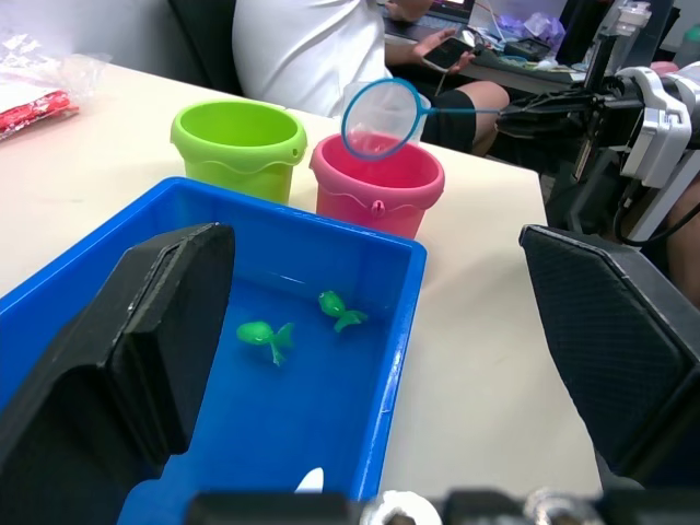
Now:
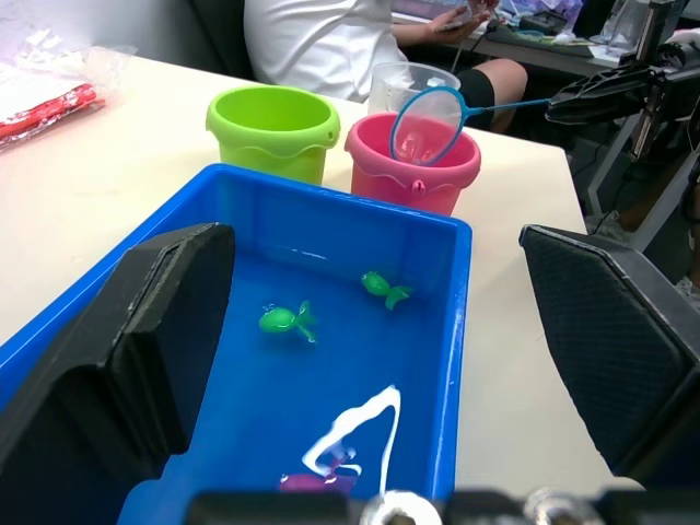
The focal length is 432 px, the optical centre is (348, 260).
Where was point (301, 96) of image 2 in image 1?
[269, 112]
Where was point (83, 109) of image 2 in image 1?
[55, 116]
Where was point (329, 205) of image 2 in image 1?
[288, 223]
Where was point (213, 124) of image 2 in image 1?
[177, 136]
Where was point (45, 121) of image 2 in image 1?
[12, 127]
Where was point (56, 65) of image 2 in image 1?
[32, 70]
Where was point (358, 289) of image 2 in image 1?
[314, 309]
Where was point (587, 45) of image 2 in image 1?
[569, 72]
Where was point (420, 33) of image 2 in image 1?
[406, 53]
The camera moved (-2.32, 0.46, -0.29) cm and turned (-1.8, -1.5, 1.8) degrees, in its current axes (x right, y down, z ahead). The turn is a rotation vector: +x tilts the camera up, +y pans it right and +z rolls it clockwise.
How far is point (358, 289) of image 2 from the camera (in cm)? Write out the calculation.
Same point in image 1: (314, 309)
Lens distortion: small
Without the rotation = (314, 309) rotated by (1.8, 1.5, -1.8) degrees = (327, 296)
Shift in x = 327 - 358 = -31 px
Pixels from centre = 327 - 348 = -21 px
Depth = (focal length * move right - pixels from centre * move ahead) / shift = (432 * (-2.32) - (-21) * (-0.29)) / (-31) = (-1002.24 - 6.09) / (-31) = -1008.33 / (-31) = 32.5 cm
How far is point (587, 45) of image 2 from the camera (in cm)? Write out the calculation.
Same point in image 1: (569, 72)
Lens distortion: small
Without the rotation = (569, 72) rotated by (1.8, 1.5, -1.8) degrees = (580, 46)
Shift in x = 580 - 587 = -7 px, too small to triangulate
Estimated depth: about 116.2 cm
